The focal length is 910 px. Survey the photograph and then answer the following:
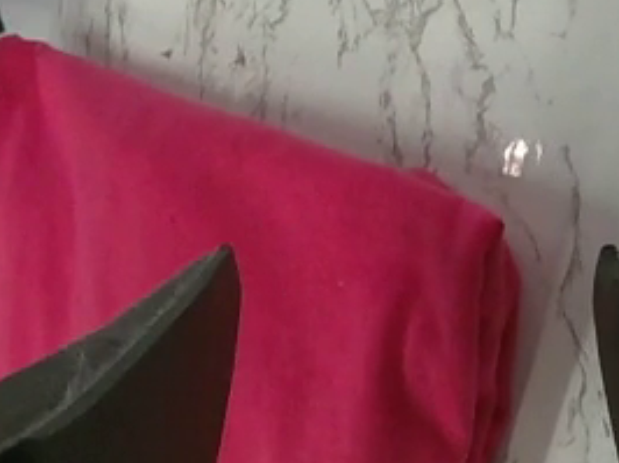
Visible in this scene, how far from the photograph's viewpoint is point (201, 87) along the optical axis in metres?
0.254

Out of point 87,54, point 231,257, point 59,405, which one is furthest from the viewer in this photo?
point 87,54

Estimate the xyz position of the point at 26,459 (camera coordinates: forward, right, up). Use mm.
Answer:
(78, -22, -18)

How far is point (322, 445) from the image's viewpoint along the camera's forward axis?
170 millimetres

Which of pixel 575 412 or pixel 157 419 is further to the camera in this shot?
pixel 575 412

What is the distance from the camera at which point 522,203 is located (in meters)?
0.166

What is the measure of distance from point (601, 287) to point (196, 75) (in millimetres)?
145

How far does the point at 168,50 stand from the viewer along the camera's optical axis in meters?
0.268

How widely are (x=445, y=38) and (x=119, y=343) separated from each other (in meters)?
0.101

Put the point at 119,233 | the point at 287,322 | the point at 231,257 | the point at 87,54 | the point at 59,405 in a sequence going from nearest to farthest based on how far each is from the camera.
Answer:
1. the point at 59,405
2. the point at 231,257
3. the point at 287,322
4. the point at 119,233
5. the point at 87,54

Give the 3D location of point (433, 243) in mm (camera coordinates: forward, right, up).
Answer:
(155, 21, -2)

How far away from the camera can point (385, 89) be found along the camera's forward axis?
0.641 feet

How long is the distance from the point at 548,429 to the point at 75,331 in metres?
0.140

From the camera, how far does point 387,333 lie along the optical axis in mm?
160

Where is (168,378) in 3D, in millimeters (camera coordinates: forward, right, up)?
(114, -17, -17)

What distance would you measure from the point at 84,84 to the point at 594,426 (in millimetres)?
175

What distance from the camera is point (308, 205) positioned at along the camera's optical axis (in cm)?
17.8

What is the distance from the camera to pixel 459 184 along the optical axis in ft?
0.585

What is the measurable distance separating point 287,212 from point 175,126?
54mm

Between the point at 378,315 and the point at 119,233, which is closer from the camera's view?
the point at 378,315

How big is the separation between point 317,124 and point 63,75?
98 mm

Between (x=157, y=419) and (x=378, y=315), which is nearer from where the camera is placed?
(x=157, y=419)

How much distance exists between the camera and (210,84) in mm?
250
